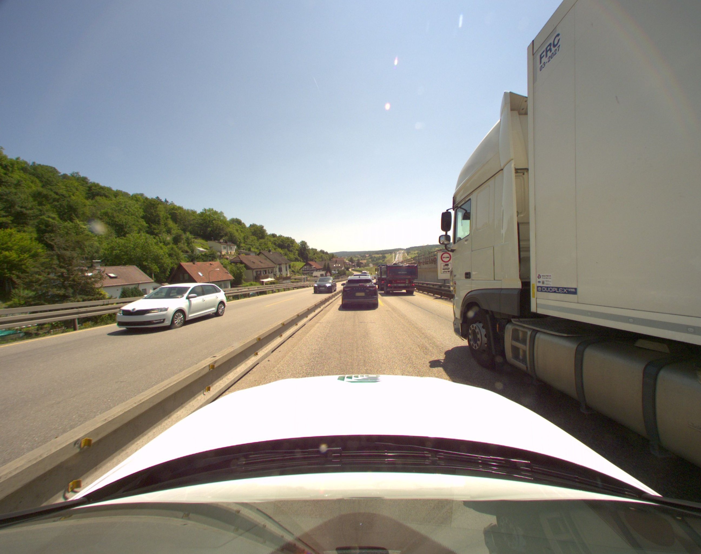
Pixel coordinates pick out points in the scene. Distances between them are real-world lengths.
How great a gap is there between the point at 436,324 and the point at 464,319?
10.7 feet

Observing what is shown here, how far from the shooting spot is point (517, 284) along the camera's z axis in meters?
3.20

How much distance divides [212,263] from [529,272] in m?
70.4

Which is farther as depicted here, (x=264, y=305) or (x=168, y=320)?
(x=264, y=305)

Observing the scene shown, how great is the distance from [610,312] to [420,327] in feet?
19.3

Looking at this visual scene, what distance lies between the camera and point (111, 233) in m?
62.4

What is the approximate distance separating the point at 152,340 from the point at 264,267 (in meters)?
73.7

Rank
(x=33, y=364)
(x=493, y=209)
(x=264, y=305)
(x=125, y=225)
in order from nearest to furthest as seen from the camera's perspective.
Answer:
(x=493, y=209), (x=33, y=364), (x=264, y=305), (x=125, y=225)

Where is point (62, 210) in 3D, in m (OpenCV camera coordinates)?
(-70.94, -15.49, 63.45)

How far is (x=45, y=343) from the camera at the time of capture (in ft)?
22.4

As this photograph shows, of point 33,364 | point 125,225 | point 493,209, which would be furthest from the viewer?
point 125,225

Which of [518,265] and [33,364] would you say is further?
[33,364]

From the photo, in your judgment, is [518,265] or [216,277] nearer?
[518,265]

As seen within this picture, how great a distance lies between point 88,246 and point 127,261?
7.39 m

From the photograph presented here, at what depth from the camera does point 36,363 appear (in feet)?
16.7

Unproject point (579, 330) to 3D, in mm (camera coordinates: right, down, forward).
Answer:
(2254, 545, 2643)

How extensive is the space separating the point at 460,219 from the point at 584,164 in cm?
301

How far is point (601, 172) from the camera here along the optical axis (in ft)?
6.62

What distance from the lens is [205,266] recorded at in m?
60.7

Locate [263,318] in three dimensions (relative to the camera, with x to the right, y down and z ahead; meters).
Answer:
(-3.57, 1.65, 10.20)

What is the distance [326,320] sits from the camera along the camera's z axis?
9322 mm

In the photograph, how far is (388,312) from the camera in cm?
1099

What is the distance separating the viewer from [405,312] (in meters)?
11.2
